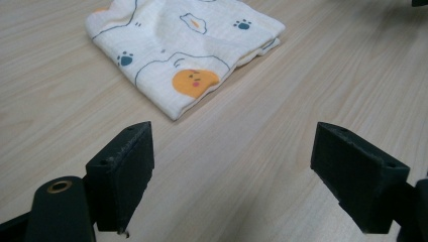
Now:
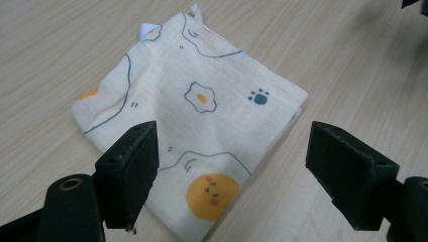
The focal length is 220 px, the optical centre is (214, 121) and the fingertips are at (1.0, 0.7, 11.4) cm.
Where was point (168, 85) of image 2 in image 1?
[167, 10]
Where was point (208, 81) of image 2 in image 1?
[201, 15]
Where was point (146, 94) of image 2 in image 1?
[149, 19]
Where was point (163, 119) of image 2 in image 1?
[159, 33]
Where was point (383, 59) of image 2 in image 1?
[355, 18]
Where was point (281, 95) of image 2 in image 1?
[261, 24]
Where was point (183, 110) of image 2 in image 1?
[177, 24]
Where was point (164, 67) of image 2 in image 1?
[166, 1]
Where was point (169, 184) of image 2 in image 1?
[159, 71]
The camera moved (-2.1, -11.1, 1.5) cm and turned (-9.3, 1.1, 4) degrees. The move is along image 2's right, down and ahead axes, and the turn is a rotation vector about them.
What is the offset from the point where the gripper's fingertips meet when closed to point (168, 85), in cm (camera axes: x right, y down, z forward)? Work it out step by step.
In image 1: (167, 10)
Lens distortion: small
Corrected for the turn = (167, 10) rotated by (9.3, -1.1, -4) degrees = (148, -36)
Disparity in y = -36 − 85 = -121 px
Pixels from centre = -36 − 121 = -157 px
Depth = (focal length × move down − pixels from centre × move ahead) ÷ disparity = (220 × (-11.1) − (-157) × 1.5) ÷ (-121) = (-2442 − (-235.5)) ÷ (-121) = -2206.5 ÷ (-121) = 18.2 cm
Right of the camera = (x − centre x) × depth ÷ focal length = (168 − 214) × 18.2 ÷ 220 = -3.8 cm
Down from the camera = (y − centre y) × depth ÷ focal length = (85 − 121) × 18.2 ÷ 220 = -3.0 cm
Offset = (right, down, depth) − fingertips = (-3.8, -3.0, 18.2) − (1.0, 0.7, 11.4) = (-4.8, -3.7, 6.8) cm
Between the fingers? no
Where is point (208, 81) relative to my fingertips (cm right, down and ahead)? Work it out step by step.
In image 1: (201, 15)
Lens distortion: small
Corrected for the turn = (201, 15) rotated by (9.3, -1.1, -4) degrees = (186, -32)
Disparity in y = -32 − 81 = -113 px
Pixels from centre = -32 − 121 = -153 px
Depth = (focal length × move down − pixels from centre × move ahead) ÷ disparity = (220 × (-11.1) − (-153) × 1.5) ÷ (-113) = (-2442 − (-229.5)) ÷ (-113) = -2212.5 ÷ (-113) = 19.6 cm
Right of the camera = (x − centre x) × depth ÷ focal length = (208 − 214) × 19.6 ÷ 220 = -0.5 cm
Down from the camera = (y − centre y) × depth ÷ focal length = (81 − 121) × 19.6 ÷ 220 = -3.6 cm
Offset = (right, down, depth) − fingertips = (-0.5, -3.6, 19.6) − (1.0, 0.7, 11.4) = (-1.5, -4.3, 8.2) cm
Between the fingers? no
